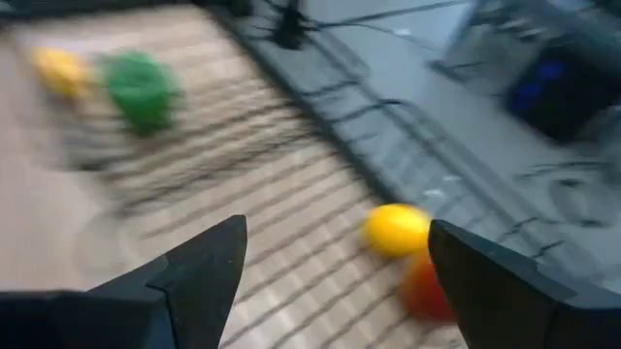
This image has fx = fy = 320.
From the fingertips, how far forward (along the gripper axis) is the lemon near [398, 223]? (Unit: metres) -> 0.178 metres.
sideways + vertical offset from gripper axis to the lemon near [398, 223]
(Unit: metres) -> Right: 0.074 metres, down: 0.096 metres.
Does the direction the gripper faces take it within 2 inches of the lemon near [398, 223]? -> No.
